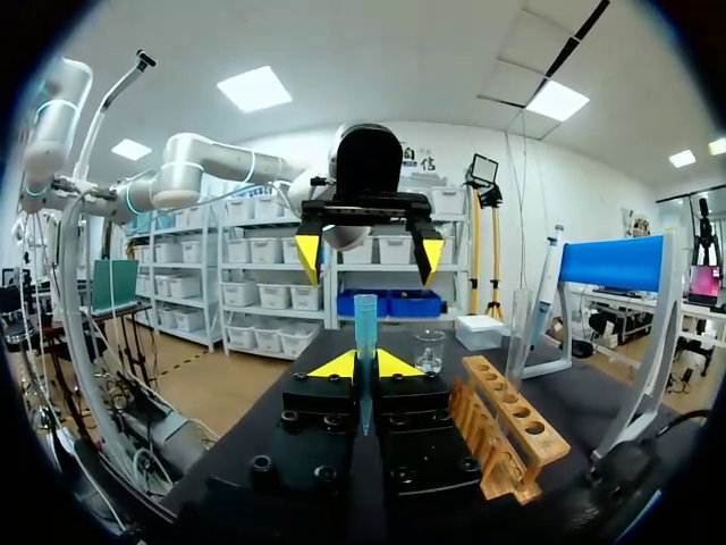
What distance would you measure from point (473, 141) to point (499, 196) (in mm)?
1022

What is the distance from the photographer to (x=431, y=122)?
2.395 meters

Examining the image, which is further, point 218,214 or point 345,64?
point 218,214

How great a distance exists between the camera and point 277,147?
2.561 metres

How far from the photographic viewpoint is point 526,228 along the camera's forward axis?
2327 millimetres

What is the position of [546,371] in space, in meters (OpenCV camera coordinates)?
(0.371, 0.219, 0.359)

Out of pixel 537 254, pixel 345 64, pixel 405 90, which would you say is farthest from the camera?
pixel 537 254

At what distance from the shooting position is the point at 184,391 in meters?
1.262

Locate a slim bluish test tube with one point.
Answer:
[365,321]

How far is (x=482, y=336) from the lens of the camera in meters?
0.556

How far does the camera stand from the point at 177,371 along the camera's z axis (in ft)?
4.936

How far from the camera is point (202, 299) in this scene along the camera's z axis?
7.475 ft

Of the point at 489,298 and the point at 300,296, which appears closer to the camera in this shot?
the point at 300,296

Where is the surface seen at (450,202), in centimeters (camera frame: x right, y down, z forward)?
(69.6, -53.5, 187.9)

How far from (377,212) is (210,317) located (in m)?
2.863

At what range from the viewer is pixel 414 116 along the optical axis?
2.313 metres

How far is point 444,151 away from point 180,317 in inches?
145.42

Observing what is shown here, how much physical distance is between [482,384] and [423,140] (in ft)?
8.932
